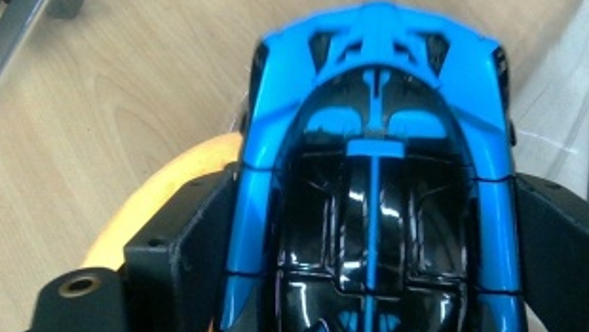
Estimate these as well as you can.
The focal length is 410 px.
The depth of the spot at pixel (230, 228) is 8.5 cm.
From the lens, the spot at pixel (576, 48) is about 23.8 cm away.
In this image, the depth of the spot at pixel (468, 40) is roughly 9.5 cm.
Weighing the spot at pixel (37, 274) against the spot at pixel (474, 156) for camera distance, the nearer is the spot at pixel (474, 156).
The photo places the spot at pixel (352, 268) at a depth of 7.8 cm.
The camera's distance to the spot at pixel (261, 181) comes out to 8.7 cm.
